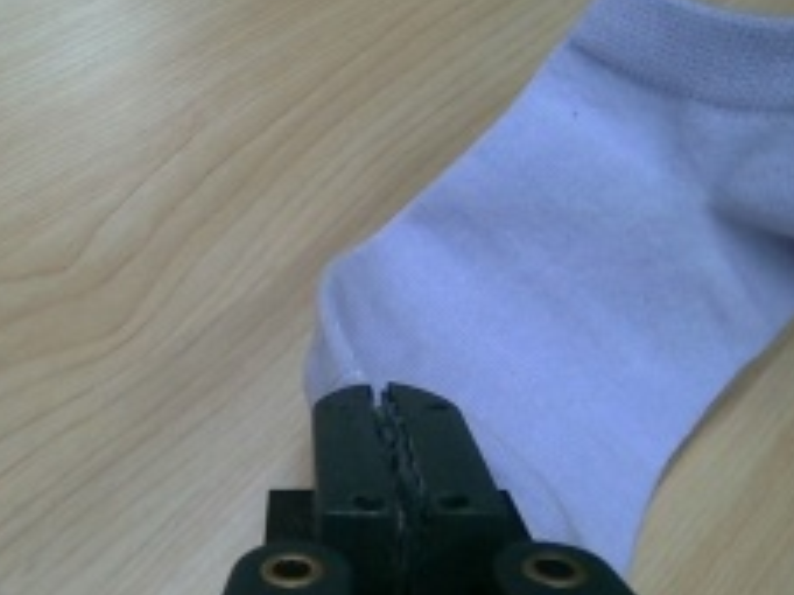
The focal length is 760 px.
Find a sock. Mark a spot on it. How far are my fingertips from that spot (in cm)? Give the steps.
Where the fingertips would meet: pixel (366, 456), depth ≈ 11.4 cm
Sock: pixel (694, 180), depth ≈ 16.3 cm
Forward = object depth − fingertip depth = 16.3 − 11.4 = 4.9 cm
Right of the fingertips ≈ 7.5 cm
Down from the fingertips ≈ -5.6 cm
Straight-line distance = √(forward² + right² + down²) = √(4.9² + 7.5² + (-5.6)²) = 10.6 cm
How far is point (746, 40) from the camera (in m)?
0.148
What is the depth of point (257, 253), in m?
0.209
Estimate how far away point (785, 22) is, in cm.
14.2
